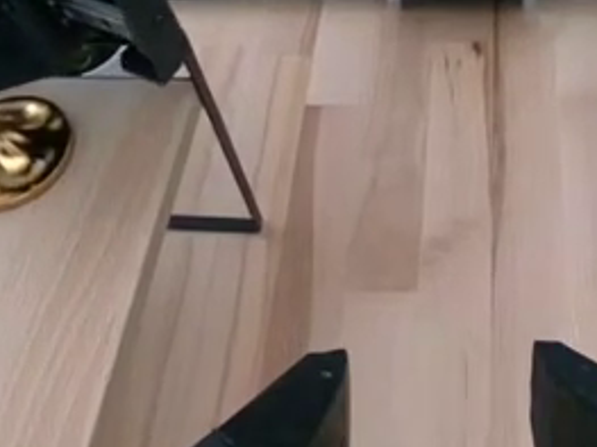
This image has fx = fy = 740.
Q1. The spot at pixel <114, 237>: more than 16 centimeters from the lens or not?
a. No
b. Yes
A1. b.

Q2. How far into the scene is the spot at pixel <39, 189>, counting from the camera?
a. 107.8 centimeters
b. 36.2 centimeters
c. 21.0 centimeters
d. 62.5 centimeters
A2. b.

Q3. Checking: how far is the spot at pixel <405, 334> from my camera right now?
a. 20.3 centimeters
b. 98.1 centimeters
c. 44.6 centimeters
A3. c.

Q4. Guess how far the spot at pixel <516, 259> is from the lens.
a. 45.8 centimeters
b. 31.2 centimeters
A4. a.

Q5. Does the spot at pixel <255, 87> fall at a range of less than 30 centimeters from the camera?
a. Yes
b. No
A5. b.

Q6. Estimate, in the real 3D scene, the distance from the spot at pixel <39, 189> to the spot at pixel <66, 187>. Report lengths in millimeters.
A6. 12 millimeters

